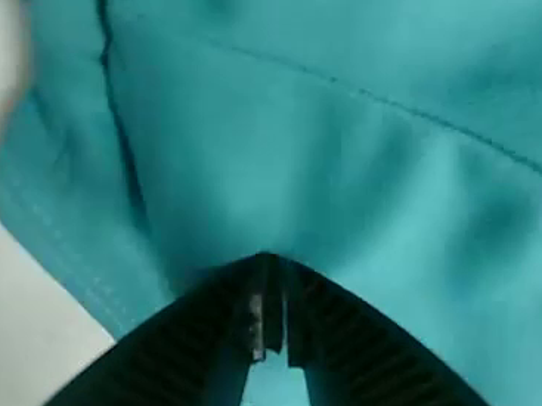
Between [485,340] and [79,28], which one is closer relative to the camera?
[79,28]

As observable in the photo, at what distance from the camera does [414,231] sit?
0.434 feet

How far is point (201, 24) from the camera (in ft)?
0.389

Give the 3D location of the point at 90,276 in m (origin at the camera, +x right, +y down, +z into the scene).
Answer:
(-0.038, 0.015, 0.144)

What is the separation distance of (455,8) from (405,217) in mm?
41

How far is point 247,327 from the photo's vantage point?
0.391ft

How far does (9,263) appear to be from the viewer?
0.145m

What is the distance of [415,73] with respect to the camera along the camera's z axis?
4.73 inches

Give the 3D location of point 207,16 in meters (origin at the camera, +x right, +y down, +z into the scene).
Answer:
(-0.011, -0.033, 0.118)

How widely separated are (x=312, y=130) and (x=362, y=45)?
1.9 centimetres

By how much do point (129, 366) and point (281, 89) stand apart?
0.056m

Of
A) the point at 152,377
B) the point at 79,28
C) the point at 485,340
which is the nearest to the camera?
the point at 152,377

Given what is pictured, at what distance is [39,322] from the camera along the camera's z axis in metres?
0.151

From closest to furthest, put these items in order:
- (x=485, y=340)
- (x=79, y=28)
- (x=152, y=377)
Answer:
(x=152, y=377)
(x=79, y=28)
(x=485, y=340)

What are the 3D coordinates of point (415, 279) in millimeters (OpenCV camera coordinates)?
(30, 16, 137)

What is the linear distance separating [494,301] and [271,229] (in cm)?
4.9

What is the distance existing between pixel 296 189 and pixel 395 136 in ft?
0.072

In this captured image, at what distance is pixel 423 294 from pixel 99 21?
0.083 meters

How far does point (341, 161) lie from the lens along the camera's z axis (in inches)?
5.06

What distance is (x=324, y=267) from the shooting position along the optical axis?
0.449 ft

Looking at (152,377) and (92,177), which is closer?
(152,377)

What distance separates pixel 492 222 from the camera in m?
0.130

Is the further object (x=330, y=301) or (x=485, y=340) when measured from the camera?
(x=485, y=340)
